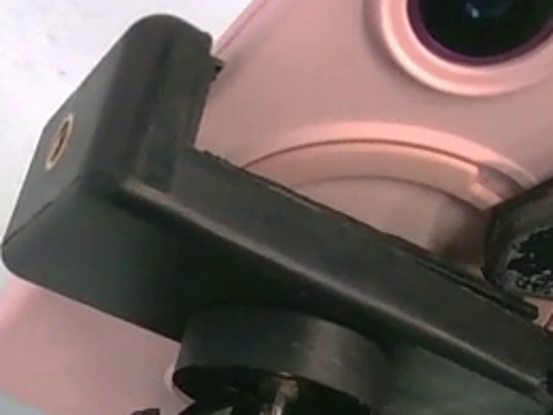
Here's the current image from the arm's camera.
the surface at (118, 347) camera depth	13.3 cm
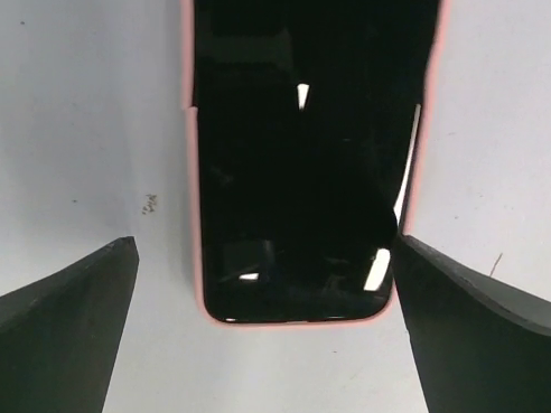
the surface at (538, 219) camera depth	16.8 cm
